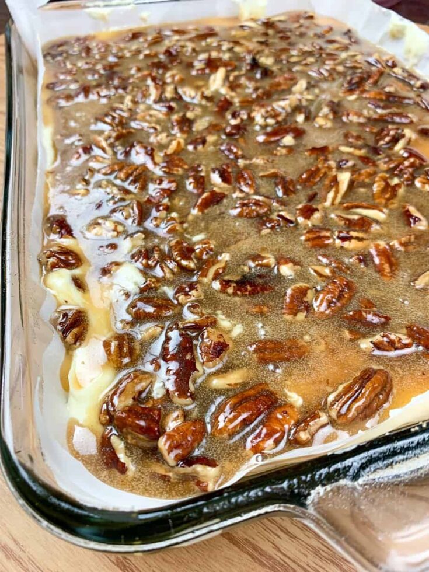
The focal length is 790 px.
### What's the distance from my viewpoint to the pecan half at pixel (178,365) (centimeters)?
24.7cm

